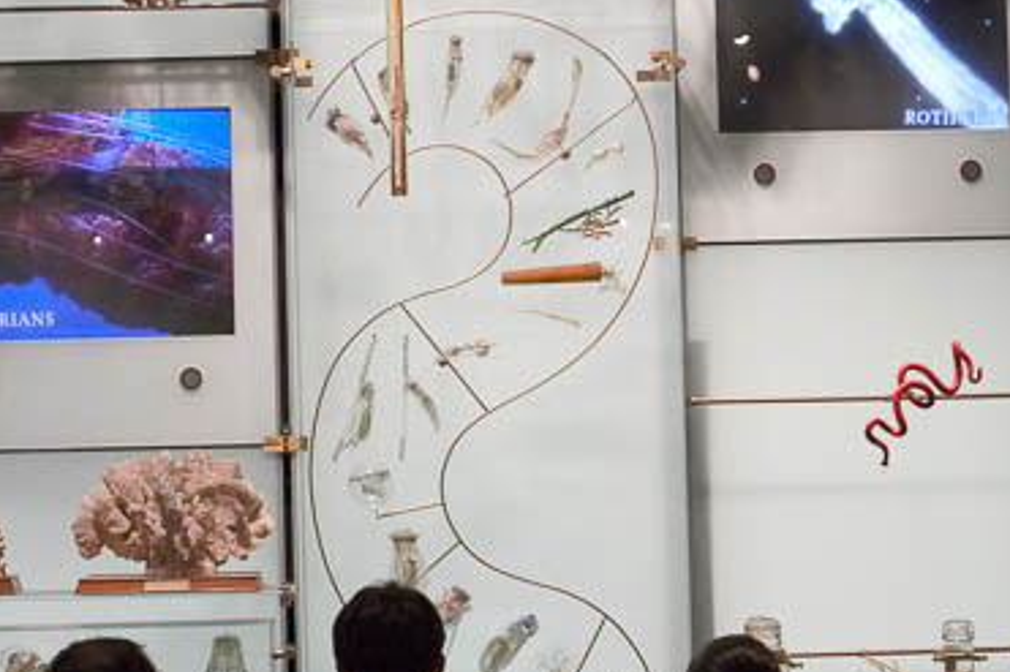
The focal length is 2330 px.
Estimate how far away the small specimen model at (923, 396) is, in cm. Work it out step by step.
Edge pixels: (865, 442), (969, 352)
Real size: about 30.1 cm
Size in the image = sqrt((969 - 865)^2 + (442 - 352)^2) = 138 px
Distance from the camera = focal length * real size / size in the image = 2330 * 30.1 / 138 = 508.2 cm
